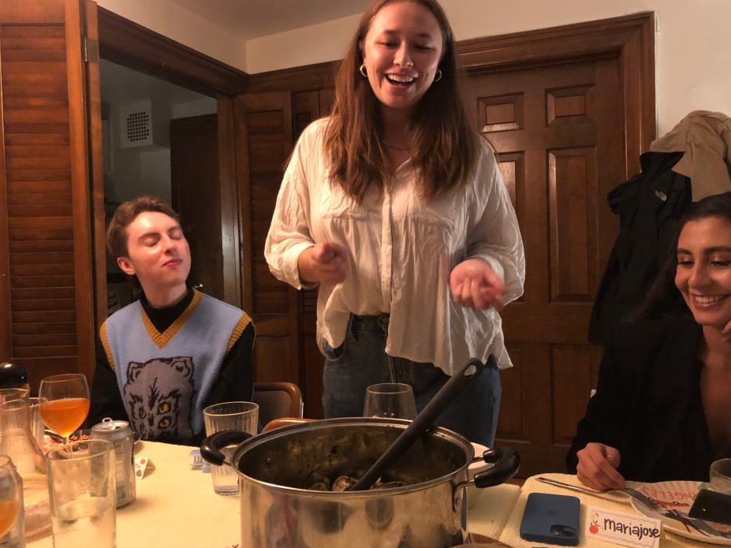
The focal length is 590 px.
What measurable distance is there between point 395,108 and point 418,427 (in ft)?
2.83

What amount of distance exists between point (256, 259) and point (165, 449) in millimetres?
2181

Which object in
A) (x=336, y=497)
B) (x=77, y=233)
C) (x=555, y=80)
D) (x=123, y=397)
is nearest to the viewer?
(x=336, y=497)

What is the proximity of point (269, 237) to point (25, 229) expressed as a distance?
131cm

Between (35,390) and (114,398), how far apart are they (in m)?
0.80

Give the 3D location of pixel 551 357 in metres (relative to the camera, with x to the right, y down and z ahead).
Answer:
(0.88, 0.40, 2.82)

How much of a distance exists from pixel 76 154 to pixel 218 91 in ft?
3.88

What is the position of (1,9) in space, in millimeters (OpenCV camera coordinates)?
(-1315, -958, 2139)

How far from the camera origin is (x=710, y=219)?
1.24 metres

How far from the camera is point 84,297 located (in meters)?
2.19

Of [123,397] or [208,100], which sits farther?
[208,100]

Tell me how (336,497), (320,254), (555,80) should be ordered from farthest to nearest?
(555,80), (320,254), (336,497)

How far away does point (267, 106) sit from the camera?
3224mm

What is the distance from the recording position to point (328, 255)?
111 cm

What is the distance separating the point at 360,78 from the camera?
132 cm

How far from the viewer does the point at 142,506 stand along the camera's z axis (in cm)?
91

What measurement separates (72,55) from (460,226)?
1723mm

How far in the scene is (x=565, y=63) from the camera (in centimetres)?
272

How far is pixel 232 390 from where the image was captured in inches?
63.7

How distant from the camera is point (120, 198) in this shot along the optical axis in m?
4.51

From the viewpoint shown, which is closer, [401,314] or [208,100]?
[401,314]

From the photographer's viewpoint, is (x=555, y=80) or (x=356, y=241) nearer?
(x=356, y=241)

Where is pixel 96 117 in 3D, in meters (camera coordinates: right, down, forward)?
(-1.02, -0.60, 2.24)
